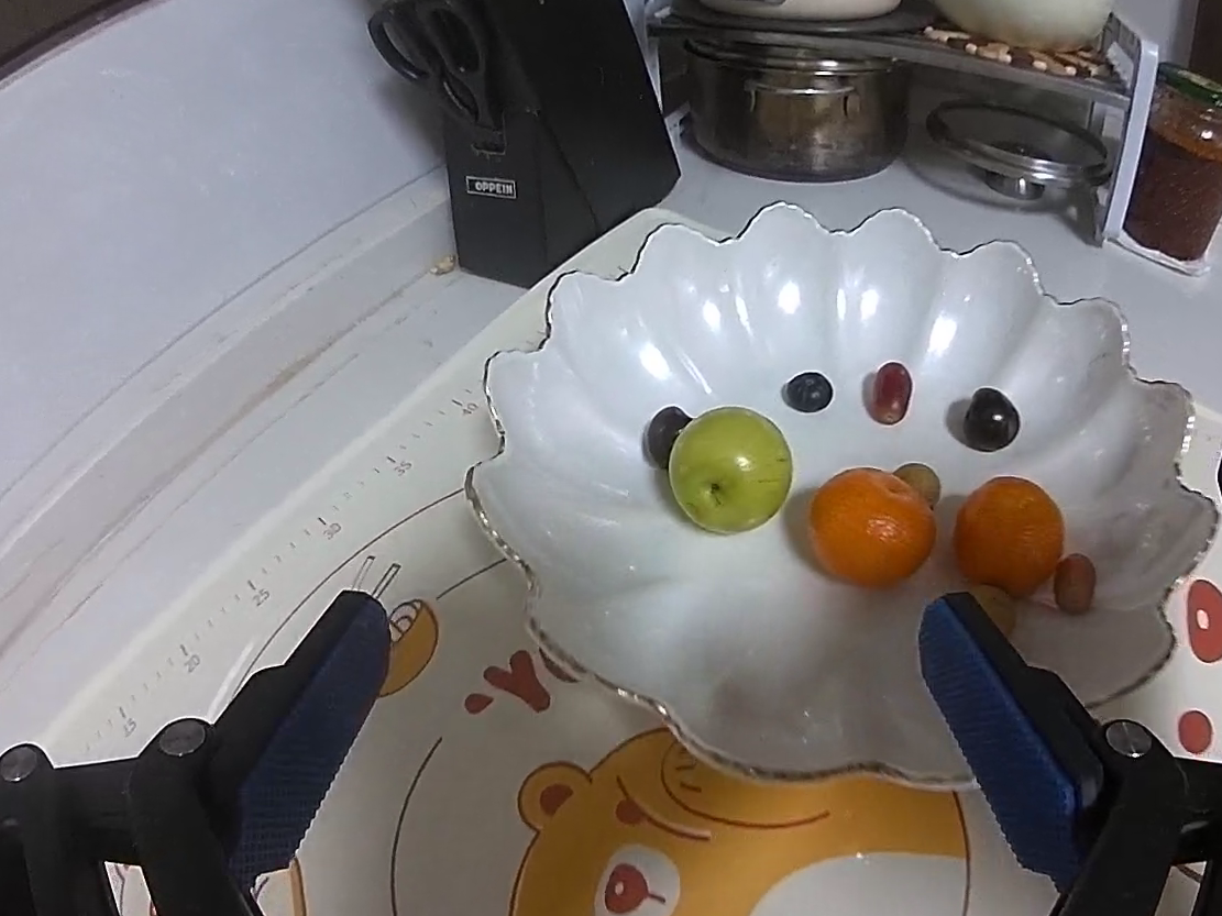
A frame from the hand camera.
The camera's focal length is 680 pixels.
(1) How broad is the green apple? In m, please. A rough figure will do.
Solution: 0.05 meters
(2) How far off is the white scalloped bowl at (786, 671) from the sauce jar at (1197, 150)? In m, please. A rough figure will do.
Solution: 0.47 meters
(3) Which is closer: the green apple, the black knife block?
Solution: the green apple
